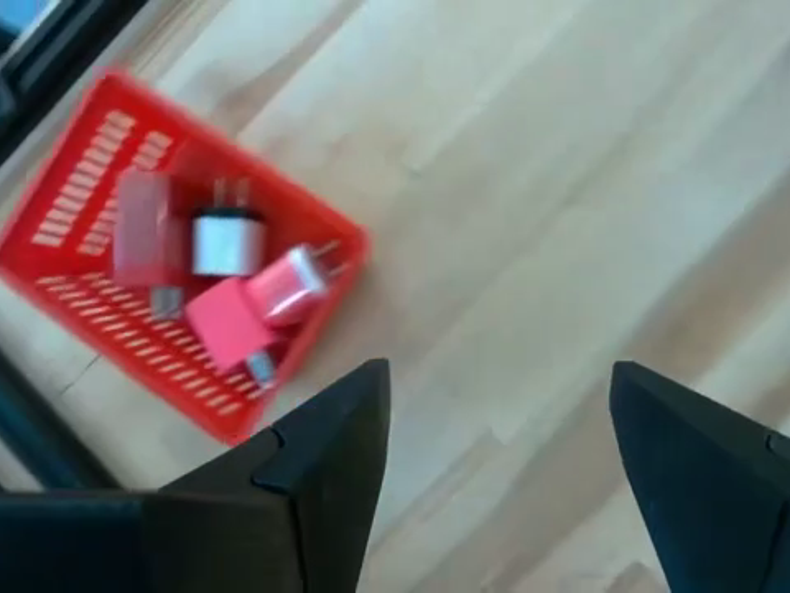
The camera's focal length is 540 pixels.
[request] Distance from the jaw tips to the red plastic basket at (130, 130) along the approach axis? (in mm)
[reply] 182 mm
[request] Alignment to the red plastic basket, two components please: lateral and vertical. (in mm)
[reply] 172 mm left; 45 mm up
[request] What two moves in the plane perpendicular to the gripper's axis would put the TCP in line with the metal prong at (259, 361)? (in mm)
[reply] 103 mm left; 59 mm down
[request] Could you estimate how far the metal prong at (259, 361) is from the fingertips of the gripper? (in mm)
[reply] 179 mm
